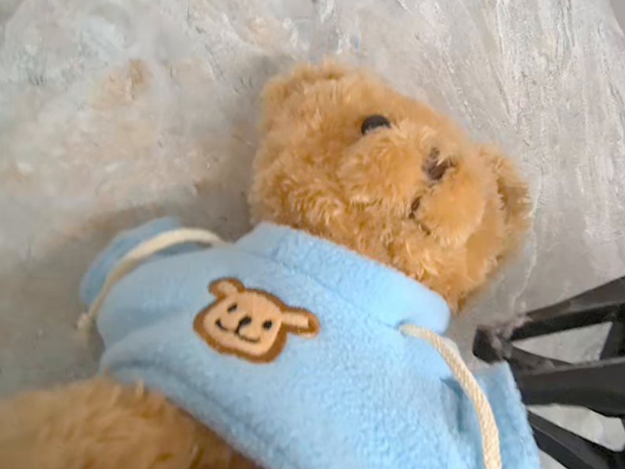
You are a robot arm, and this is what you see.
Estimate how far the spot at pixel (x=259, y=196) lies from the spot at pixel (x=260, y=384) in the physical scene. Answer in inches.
3.6 inches

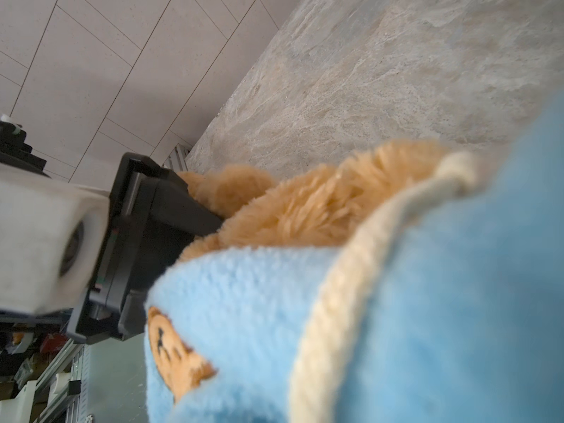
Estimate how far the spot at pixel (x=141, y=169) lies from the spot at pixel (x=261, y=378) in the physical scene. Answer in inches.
4.7 inches

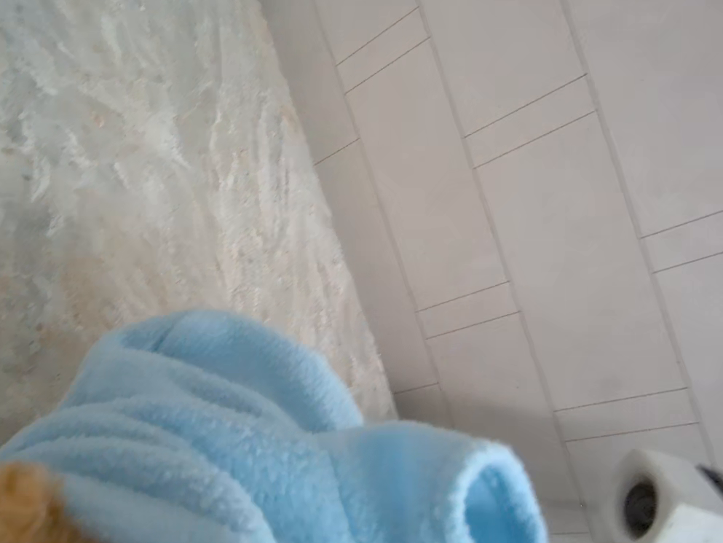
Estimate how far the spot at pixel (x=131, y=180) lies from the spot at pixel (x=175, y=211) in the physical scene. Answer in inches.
1.8 inches

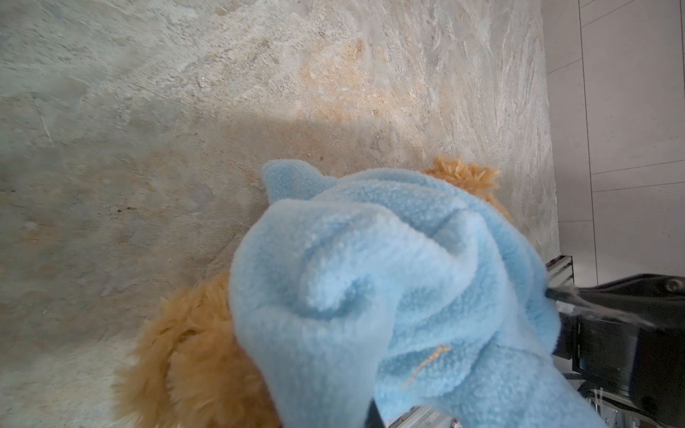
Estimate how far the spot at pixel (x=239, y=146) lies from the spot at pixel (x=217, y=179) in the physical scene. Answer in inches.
1.1 inches

